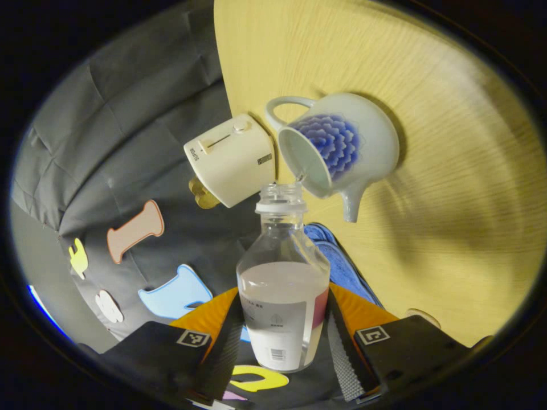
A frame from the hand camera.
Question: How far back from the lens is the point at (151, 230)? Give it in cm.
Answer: About 51.1 cm from the camera.

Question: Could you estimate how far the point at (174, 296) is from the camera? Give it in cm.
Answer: It's roughly 46.5 cm from the lens.

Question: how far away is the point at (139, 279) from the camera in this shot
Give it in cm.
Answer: Close to 47.0 cm.

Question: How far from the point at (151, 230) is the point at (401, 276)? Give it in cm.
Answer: Straight line: 68.1 cm.

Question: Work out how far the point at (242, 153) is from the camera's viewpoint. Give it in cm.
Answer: 31.8 cm or so.

